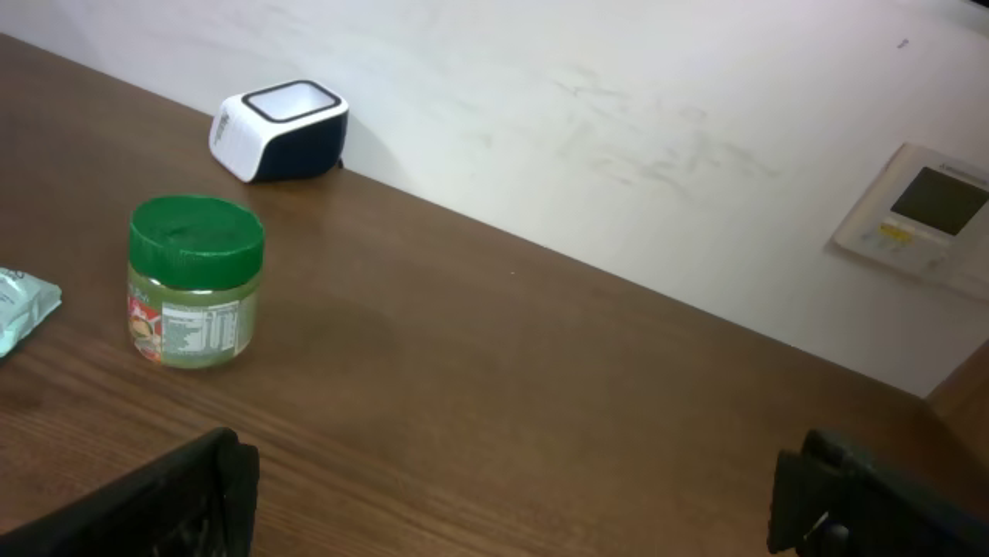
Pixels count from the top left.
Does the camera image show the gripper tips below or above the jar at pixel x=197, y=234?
In the camera image, the gripper tips are below the jar at pixel x=197, y=234.

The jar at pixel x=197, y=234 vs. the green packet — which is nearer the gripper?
The jar — that one's closer.

